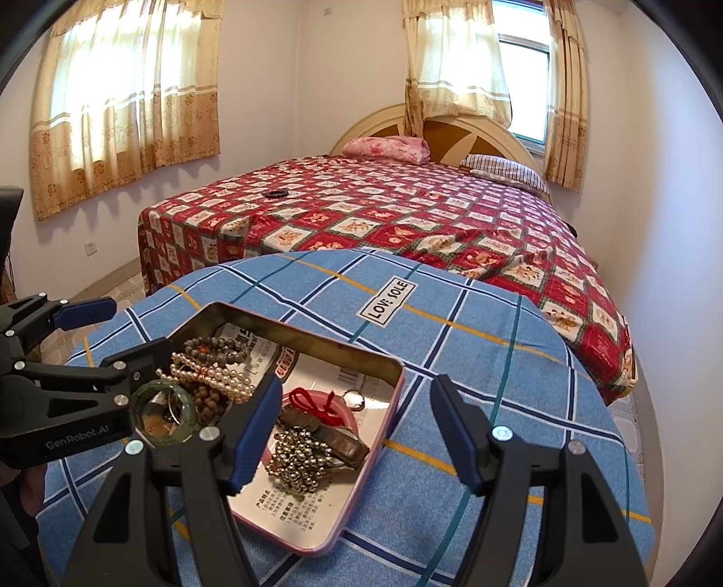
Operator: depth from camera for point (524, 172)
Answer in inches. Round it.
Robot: 56 inches or so.
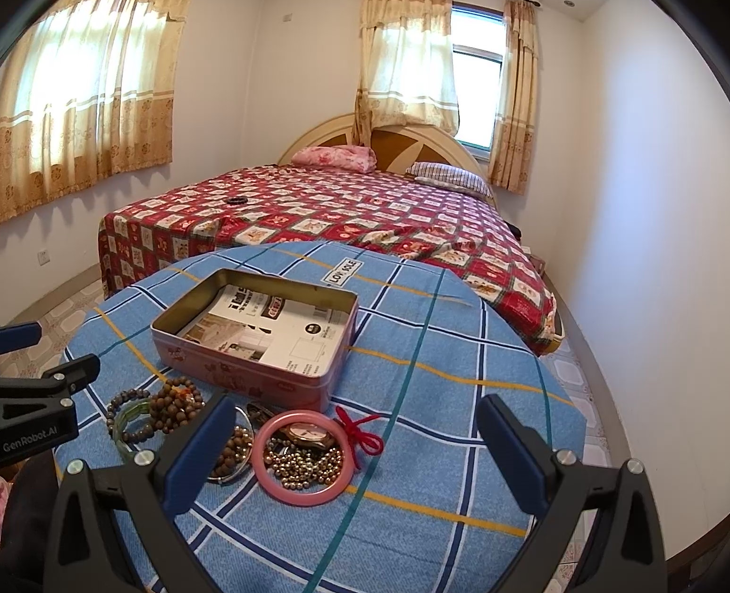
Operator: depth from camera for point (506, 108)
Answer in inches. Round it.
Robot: 68 inches or so.
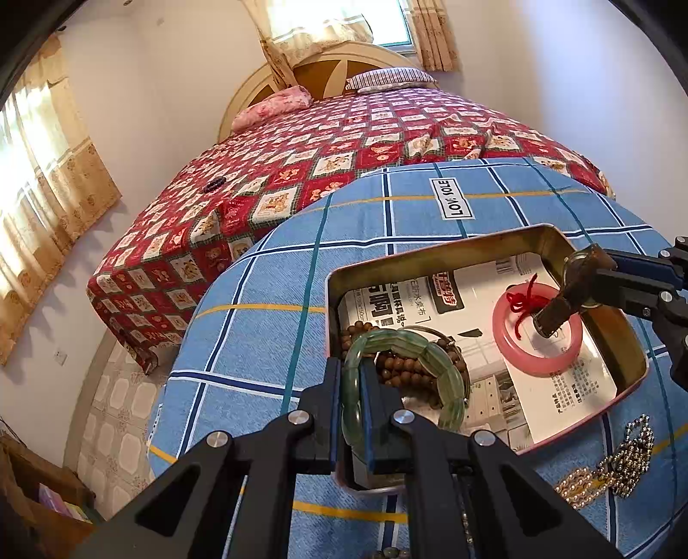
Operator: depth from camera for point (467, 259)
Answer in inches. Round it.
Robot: 8 inches or so.
